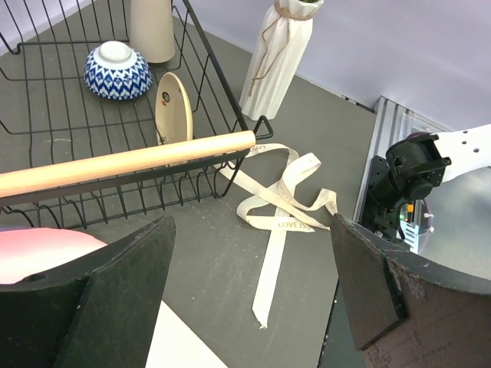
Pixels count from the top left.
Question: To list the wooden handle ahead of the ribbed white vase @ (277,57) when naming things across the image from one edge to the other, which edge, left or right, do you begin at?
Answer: left

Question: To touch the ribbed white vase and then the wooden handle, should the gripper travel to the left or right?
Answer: left

